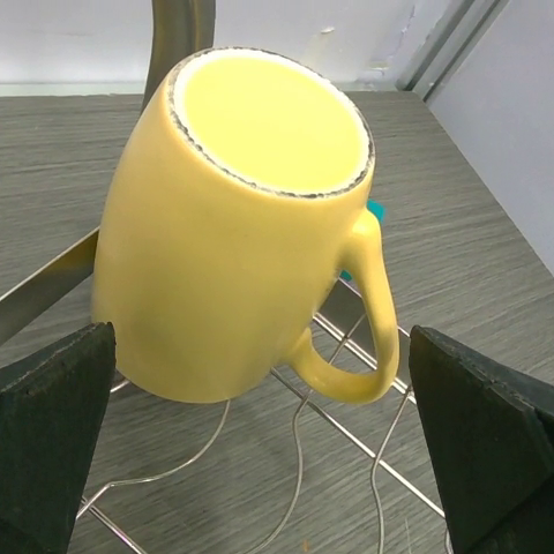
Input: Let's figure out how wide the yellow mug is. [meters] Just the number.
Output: 0.079
